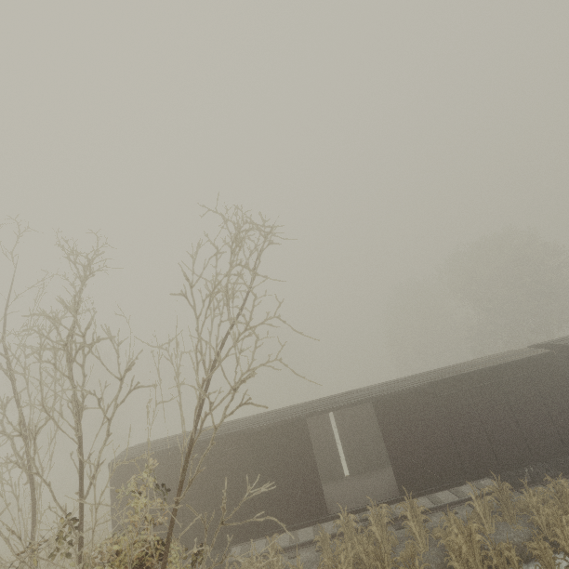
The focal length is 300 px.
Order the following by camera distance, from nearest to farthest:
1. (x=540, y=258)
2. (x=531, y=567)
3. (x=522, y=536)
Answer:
(x=531, y=567) → (x=522, y=536) → (x=540, y=258)

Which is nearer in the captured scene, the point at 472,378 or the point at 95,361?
the point at 472,378

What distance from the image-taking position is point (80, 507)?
16.8ft

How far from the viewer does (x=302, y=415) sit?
11.8 meters

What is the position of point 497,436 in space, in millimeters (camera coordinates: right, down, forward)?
(8265, 5907, 11573)

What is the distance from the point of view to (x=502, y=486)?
1051cm

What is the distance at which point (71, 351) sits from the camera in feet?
18.6

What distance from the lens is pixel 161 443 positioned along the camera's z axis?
12.4 metres

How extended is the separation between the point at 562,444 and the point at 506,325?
2707 centimetres

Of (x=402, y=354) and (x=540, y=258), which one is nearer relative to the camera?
(x=540, y=258)

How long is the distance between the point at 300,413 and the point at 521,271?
3387 cm

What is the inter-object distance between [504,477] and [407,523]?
465cm

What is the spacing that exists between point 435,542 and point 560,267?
3356 cm

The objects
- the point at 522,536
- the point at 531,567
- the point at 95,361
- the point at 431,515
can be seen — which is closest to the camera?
the point at 531,567

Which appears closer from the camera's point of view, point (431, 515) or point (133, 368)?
point (431, 515)

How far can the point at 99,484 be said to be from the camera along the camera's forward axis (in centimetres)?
3450

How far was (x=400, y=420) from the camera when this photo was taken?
1179 centimetres
